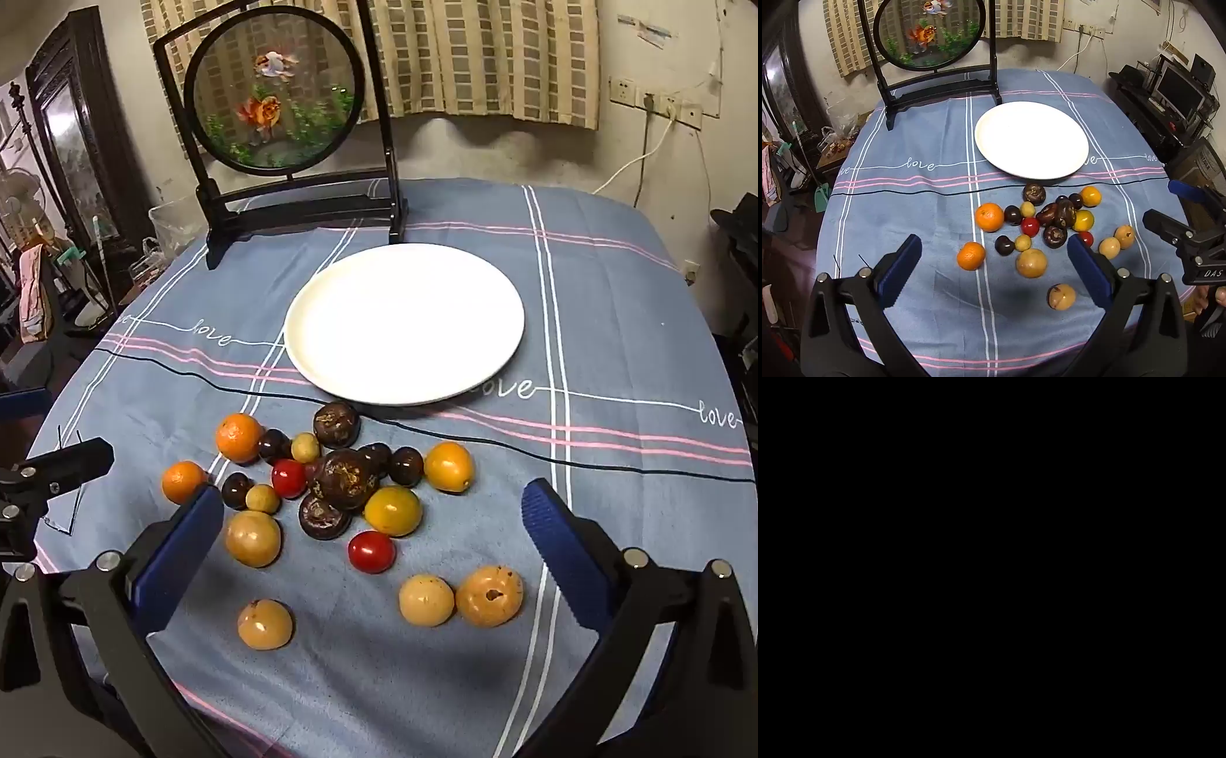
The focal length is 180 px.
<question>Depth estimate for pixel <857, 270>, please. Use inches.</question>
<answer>9.2</answer>
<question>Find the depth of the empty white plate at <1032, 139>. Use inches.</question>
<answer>15.8</answer>
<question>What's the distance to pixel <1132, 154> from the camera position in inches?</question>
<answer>14.5</answer>
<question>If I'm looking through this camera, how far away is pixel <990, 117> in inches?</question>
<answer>16.4</answer>
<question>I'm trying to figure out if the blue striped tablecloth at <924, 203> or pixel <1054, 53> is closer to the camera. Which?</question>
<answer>blue striped tablecloth at <924, 203></answer>
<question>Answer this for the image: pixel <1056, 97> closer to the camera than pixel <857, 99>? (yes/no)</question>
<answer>yes</answer>
